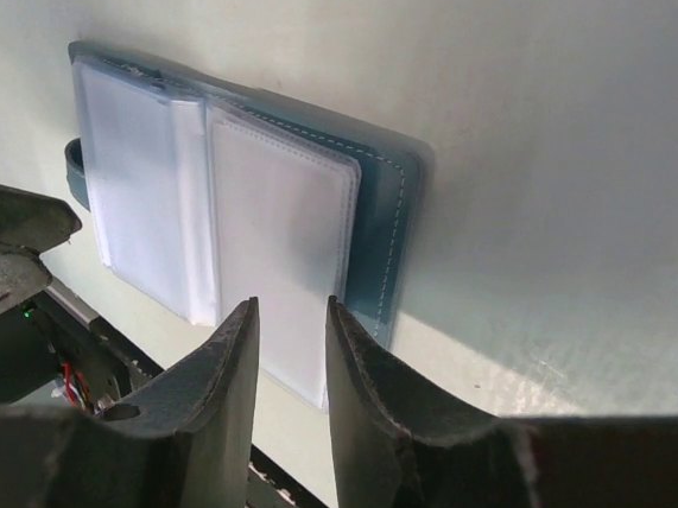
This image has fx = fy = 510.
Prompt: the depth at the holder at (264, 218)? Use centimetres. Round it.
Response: Depth: 16 cm.

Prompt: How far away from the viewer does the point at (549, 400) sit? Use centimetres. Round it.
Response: That's 13 cm.

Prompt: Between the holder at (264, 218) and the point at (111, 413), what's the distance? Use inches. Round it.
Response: Somewhere around 4 in.

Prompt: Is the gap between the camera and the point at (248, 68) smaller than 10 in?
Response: yep

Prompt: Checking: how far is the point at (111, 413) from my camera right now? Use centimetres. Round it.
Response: 7 cm or so.

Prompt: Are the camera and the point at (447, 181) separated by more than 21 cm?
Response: nope

